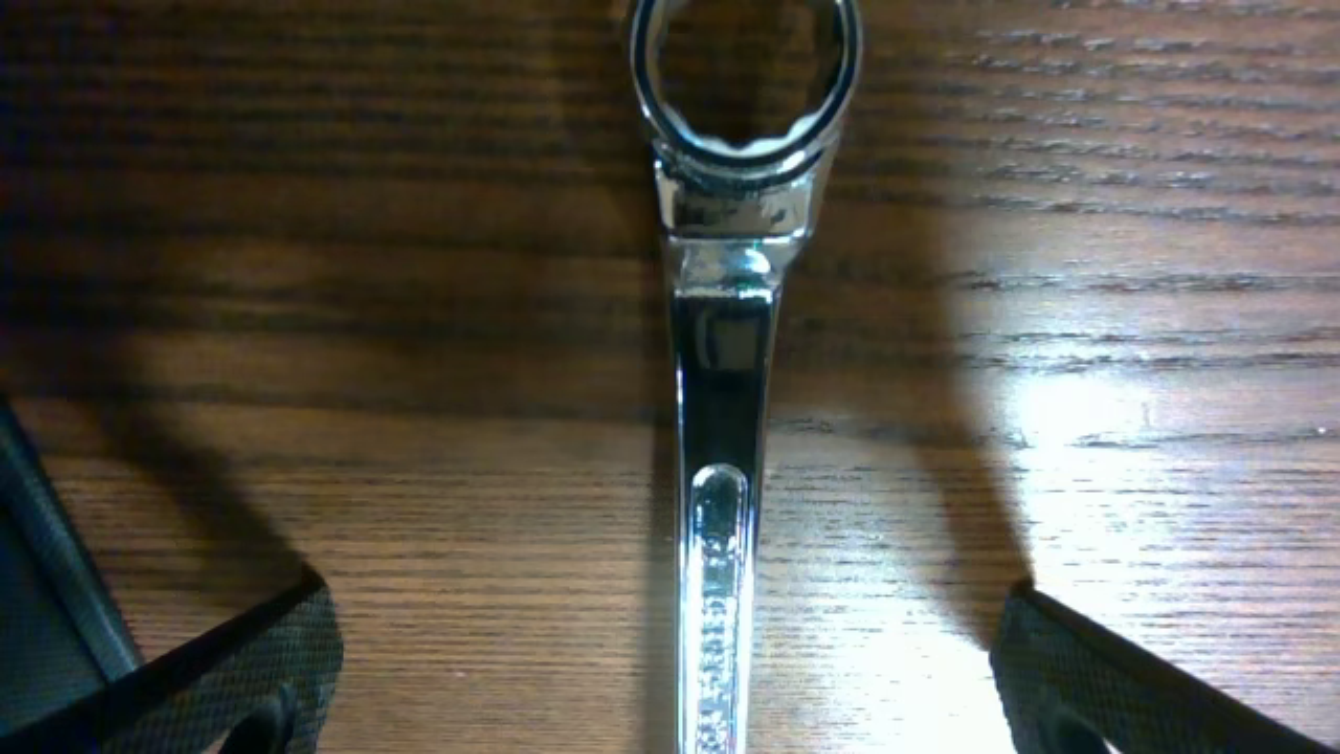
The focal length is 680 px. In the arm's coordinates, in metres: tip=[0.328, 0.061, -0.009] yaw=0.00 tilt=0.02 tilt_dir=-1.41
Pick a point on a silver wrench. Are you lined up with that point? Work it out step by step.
Silver wrench: pixel (738, 191)
Where the gripper would land: (662, 610)
Offset right in the picture ≈ 0.007 m
Offset up in the picture ≈ 0.060 m
Picture right, in the arm's axes = (cos(yaw), sin(yaw)) = (cos(0.00), sin(0.00)) = (1.000, 0.000)
Picture up, in the arm's axes = (-sin(yaw), cos(yaw)) = (0.000, 1.000)
Move = offset right × picture right + offset up × picture up = 0.007 × (1.000, 0.000) + 0.060 × (0.000, 1.000) = (0.007, 0.060) m
New position = tip + move = (0.328, 0.061) + (0.007, 0.060) = (0.335, 0.121) m
Length of the move = √(0.007² + 0.060²) = 0.060 m
Lined up (within 0.02 m)? 0.060 ≥ 0.02, so no
